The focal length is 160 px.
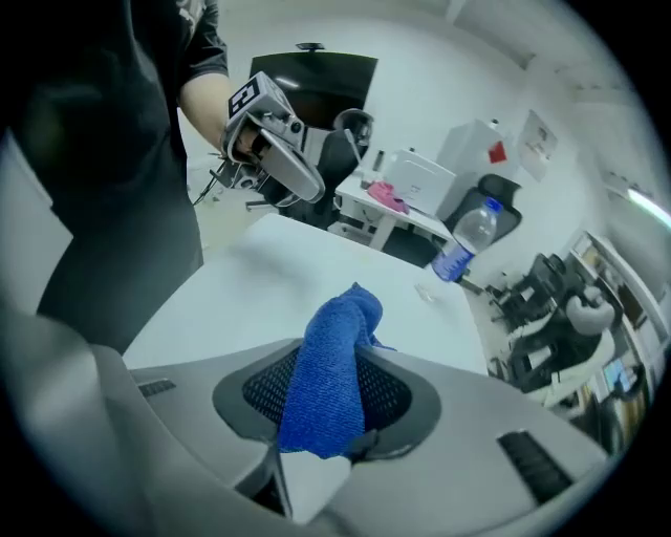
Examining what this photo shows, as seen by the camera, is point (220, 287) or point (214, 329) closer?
point (214, 329)

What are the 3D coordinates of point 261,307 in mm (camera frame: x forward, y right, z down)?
(220, -110, 68)

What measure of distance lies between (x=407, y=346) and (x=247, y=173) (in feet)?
1.181

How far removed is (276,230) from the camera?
36.2 cm

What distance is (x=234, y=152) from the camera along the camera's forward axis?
15.8 centimetres

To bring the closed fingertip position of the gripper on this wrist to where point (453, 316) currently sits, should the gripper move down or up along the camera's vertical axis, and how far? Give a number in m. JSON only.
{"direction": "down", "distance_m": 0.071}

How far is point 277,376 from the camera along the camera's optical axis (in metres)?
0.069

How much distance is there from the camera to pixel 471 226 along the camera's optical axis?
221 mm

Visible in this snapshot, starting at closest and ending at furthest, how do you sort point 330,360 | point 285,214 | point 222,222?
1. point 330,360
2. point 285,214
3. point 222,222

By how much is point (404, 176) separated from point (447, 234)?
0.354 metres

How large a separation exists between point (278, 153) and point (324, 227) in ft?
3.371

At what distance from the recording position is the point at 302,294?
0.258 metres

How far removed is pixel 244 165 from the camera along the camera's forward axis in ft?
0.586

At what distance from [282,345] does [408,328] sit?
9.60 inches

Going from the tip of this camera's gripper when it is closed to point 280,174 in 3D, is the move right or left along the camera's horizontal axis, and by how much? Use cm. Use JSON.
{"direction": "left", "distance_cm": 5.3}

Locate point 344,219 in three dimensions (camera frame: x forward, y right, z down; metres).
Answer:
(1.977, 0.122, -0.552)

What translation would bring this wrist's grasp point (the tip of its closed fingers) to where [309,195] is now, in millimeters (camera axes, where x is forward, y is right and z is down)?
(57, -20, -127)

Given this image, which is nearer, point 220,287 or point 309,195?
point 309,195

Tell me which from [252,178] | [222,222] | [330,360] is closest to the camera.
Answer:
[330,360]

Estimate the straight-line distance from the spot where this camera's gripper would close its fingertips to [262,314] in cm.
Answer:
14.8

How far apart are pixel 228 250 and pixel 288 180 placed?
0.213 meters

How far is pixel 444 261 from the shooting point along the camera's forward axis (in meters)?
0.267

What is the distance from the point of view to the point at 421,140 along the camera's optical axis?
1.201 meters

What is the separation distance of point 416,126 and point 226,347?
1953 millimetres

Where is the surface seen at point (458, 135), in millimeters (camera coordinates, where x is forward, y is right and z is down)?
(885, 1021, -1048)

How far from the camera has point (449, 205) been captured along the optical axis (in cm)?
106.6
